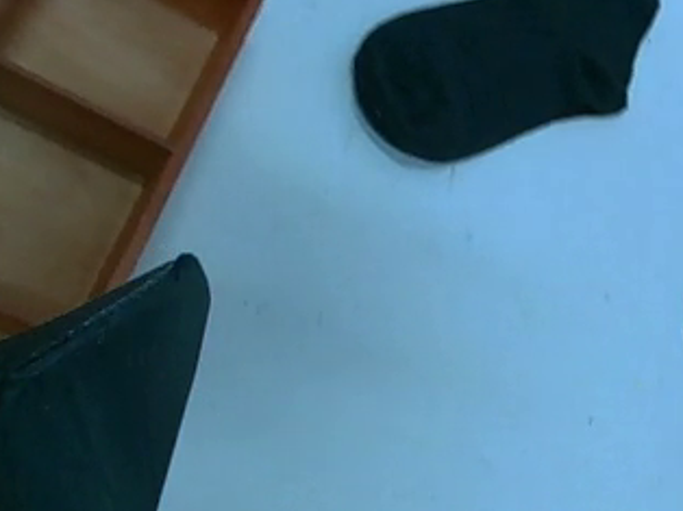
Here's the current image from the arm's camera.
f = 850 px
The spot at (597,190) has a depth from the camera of 51.9 centimeters.
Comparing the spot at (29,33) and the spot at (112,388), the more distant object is the spot at (29,33).
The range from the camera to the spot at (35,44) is 39.0 centimeters.
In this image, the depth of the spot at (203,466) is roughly 39.2 centimeters.
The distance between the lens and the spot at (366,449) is 42.5 centimeters.
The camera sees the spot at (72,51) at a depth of 39.6 centimeters.
